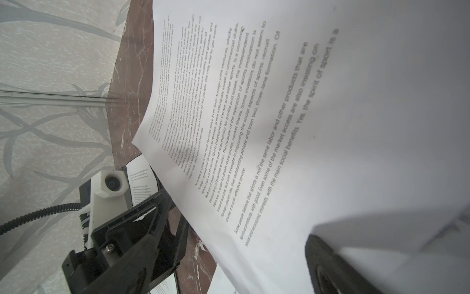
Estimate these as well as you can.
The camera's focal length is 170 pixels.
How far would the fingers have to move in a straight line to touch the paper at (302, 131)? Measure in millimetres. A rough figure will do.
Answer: 73 mm
